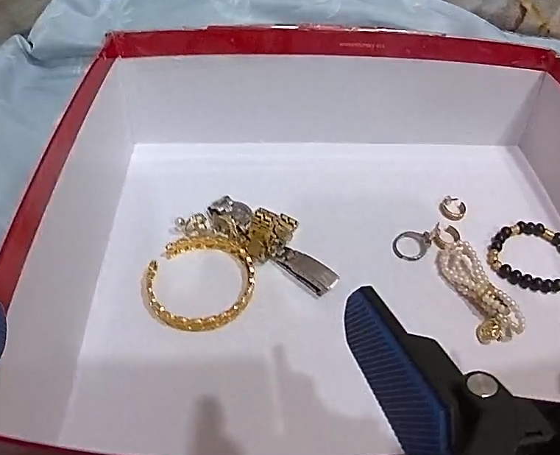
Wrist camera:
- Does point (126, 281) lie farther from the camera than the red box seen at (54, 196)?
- Yep.
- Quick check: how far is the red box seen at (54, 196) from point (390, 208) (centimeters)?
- 20.1cm.
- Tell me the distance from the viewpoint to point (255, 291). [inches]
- 9.5in.
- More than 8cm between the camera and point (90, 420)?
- Yep.
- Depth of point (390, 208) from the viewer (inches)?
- 11.3in.
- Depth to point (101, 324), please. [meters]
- 0.216m.
